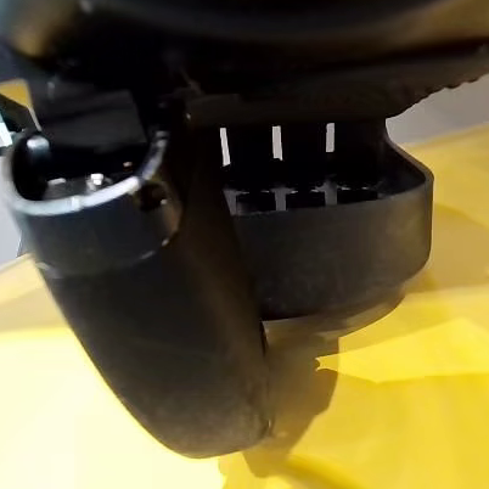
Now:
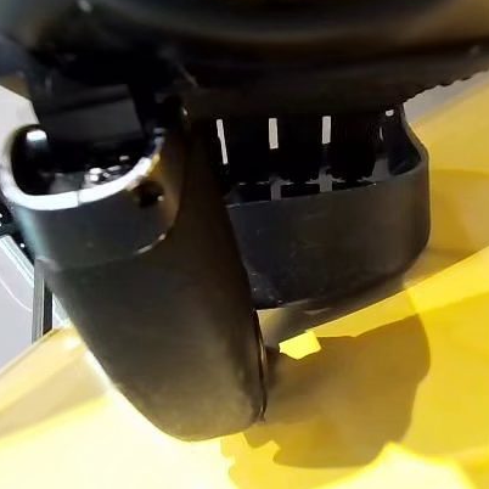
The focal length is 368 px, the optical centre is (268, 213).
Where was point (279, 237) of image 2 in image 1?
moved
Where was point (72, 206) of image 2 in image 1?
moved
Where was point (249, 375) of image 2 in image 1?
on the gripper
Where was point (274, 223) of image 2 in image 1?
moved
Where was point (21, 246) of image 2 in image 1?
hidden
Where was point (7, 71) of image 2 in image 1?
on the gripper
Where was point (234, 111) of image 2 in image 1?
on the gripper
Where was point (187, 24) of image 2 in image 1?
on the gripper
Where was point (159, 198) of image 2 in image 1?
on the gripper
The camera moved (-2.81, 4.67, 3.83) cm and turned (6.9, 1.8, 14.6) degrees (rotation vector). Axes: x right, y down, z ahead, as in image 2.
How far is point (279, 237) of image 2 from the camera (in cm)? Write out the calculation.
Same point in image 1: it moved, so can't triangulate
Estimated depth ≈ 10.4 cm
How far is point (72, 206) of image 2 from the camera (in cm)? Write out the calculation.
Same point in image 1: it moved, so can't triangulate
Estimated depth ≈ 5.0 cm
